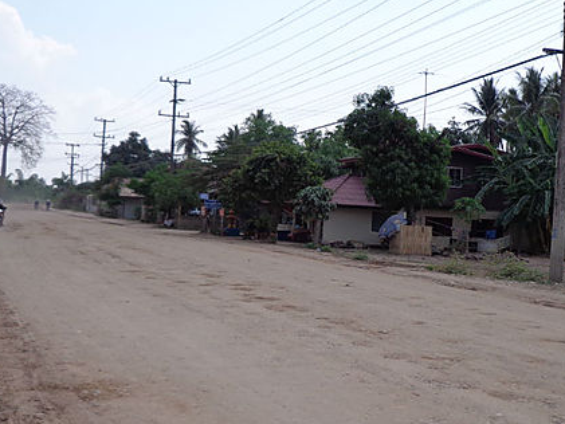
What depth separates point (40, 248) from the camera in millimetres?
24838

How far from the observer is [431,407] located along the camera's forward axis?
20.6 ft

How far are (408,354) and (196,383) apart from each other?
260 cm

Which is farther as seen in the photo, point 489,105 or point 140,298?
point 489,105

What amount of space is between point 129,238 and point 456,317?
24606mm

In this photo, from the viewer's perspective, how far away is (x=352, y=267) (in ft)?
75.9

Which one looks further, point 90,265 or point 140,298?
point 90,265

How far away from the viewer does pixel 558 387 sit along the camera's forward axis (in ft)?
23.0

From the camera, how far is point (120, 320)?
10626 mm

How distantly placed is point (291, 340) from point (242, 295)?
4352mm

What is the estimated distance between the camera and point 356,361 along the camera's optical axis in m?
8.05

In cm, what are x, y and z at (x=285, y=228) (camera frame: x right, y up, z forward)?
(18, -88, 3991)

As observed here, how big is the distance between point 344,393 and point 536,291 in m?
11.9

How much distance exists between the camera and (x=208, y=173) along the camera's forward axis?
49.3 m

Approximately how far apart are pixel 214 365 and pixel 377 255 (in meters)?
24.1

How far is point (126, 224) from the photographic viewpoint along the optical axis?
62.3 m

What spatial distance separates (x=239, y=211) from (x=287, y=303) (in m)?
28.8

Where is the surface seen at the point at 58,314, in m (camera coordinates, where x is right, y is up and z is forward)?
(-3.10, -1.44, 11.10)

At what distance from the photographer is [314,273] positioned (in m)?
19.7

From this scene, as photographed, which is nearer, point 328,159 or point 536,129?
point 536,129

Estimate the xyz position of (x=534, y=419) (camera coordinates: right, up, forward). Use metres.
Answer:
(1.99, -1.64, 5.93)

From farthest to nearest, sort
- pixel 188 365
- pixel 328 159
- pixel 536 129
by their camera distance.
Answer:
pixel 328 159, pixel 536 129, pixel 188 365

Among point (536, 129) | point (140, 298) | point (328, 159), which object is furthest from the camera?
point (328, 159)
